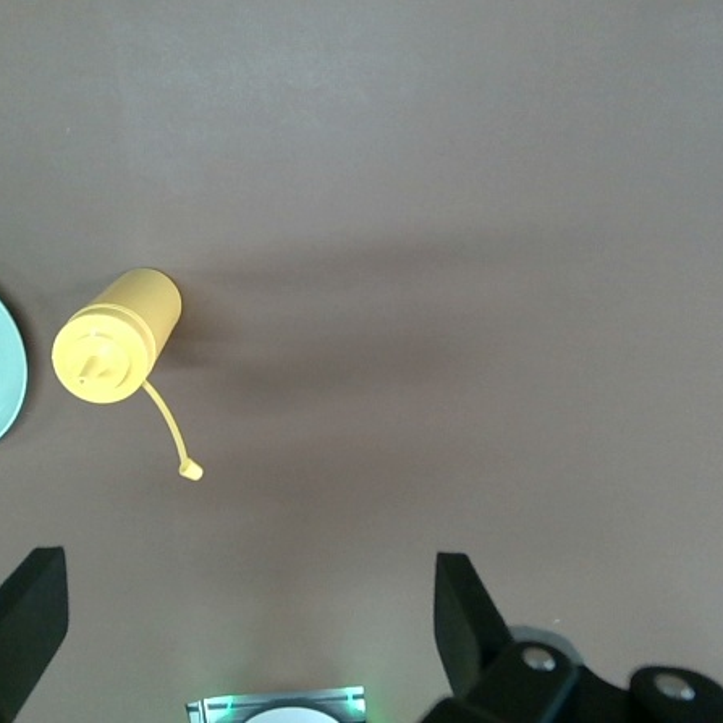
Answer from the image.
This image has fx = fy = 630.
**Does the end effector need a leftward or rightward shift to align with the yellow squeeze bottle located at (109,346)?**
For the yellow squeeze bottle located at (109,346), it's left.

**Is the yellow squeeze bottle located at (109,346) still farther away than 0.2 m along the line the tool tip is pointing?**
Yes

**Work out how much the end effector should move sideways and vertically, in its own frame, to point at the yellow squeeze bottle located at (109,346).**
The in-plane displacement from the gripper axis to the yellow squeeze bottle located at (109,346) amounts to 0.108 m left and 0.026 m up.

